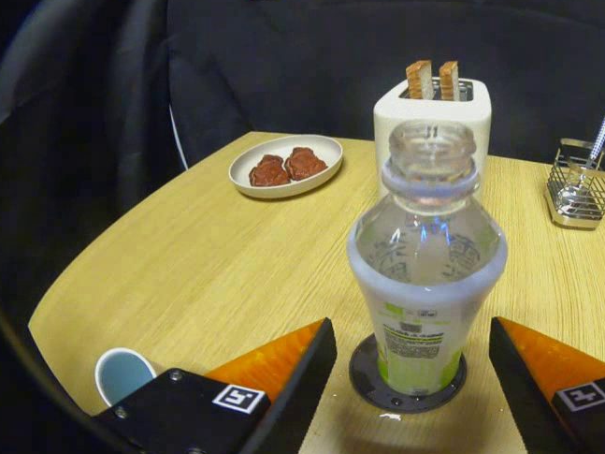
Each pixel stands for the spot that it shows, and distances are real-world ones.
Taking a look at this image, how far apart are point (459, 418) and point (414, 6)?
0.60m

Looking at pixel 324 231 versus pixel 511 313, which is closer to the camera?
pixel 511 313

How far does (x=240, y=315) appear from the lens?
0.28 m

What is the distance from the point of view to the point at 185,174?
572 mm

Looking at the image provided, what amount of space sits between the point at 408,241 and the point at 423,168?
0.03 meters

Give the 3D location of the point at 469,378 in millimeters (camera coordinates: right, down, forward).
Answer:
(108, 133, 175)

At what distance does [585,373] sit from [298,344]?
0.373ft

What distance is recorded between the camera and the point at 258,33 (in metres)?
0.57

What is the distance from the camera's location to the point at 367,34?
0.43m

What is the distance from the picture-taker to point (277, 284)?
0.30 metres

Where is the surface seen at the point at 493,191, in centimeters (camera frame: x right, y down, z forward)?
(25.1, -5.3, 34.9)

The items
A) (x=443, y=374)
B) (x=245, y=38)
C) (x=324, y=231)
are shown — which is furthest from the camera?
(x=245, y=38)

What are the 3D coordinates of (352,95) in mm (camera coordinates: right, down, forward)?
(82, -291, 541)

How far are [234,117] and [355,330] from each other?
2.399ft

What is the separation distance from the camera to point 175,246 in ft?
1.23

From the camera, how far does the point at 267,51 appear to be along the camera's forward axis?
590 mm

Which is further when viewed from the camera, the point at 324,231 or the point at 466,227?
the point at 324,231

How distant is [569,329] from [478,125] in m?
0.22

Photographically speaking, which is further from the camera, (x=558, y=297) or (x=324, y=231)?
(x=324, y=231)

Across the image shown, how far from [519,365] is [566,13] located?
20.28 inches

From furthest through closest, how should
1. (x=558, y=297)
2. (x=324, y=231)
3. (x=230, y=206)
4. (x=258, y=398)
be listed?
(x=230, y=206)
(x=324, y=231)
(x=558, y=297)
(x=258, y=398)

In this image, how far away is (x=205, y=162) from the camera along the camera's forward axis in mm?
606

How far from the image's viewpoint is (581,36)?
217 millimetres
